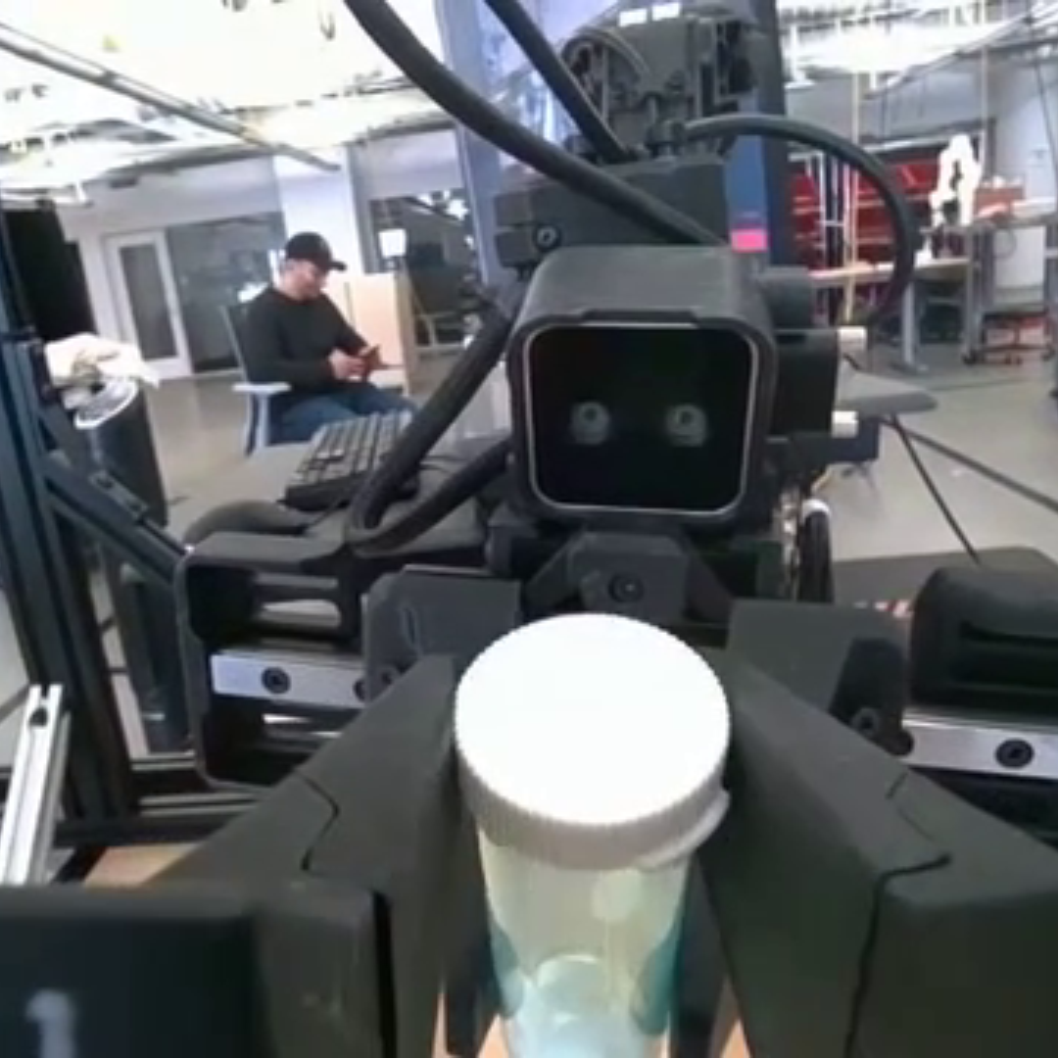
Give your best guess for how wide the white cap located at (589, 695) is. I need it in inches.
0.9 inches

